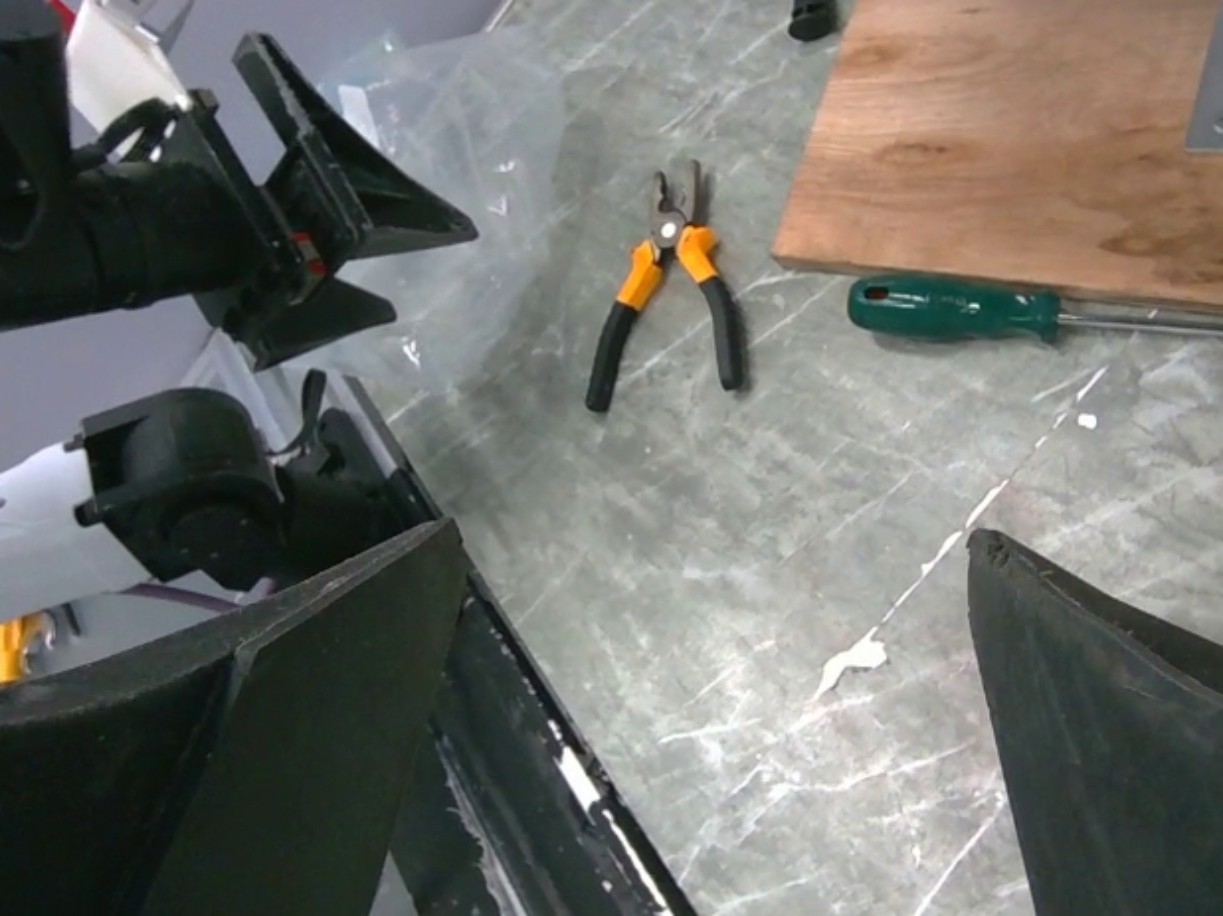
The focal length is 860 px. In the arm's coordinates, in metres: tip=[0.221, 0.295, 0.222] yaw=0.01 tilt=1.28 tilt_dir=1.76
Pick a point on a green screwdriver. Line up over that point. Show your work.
Green screwdriver: at (915, 307)
Going straight down, the gripper lands at: (1017, 662)
Error right in the picture ≈ -0.021 m
Error up in the picture ≈ 0.141 m
Picture right, in the arm's axes = (cos(yaw), sin(yaw)) = (cos(0.01), sin(0.01)) = (1.000, 0.010)
Picture up, in the arm's axes = (-sin(yaw), cos(yaw)) = (-0.010, 1.000)
Move = error right × picture right + error up × picture up = -0.021 × (1.000, 0.010) + 0.141 × (-0.010, 1.000) = (-0.022, 0.141) m
Goal = tip + move = (0.221, 0.295) + (-0.022, 0.141) = (0.199, 0.436) m
Length of the move = √((-0.022)² + 0.141²) = 0.143 m
Already lined up (within 0.02 m)? 0.143 ≥ 0.02, so no
